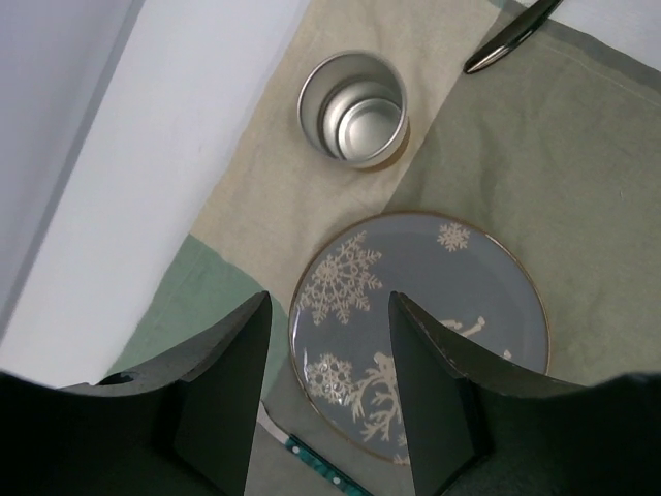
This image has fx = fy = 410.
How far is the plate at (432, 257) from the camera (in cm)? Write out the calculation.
True size: about 21.3 cm
Edge pixels: (306, 393), (512, 256)
Apparent size = sqrt((512 - 306)^2 + (393 - 256)^2) = 247 px
Depth = focal length * true size / apparent size = 410 * 21.3 / 247 = 35.4 cm
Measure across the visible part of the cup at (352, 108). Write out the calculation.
True size: about 7.9 cm
Edge pixels: (352, 51), (352, 167)
Apparent size = 167 - 51 = 116 px
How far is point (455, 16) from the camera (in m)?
0.328
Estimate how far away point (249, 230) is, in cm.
38.7
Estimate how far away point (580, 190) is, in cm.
30.5
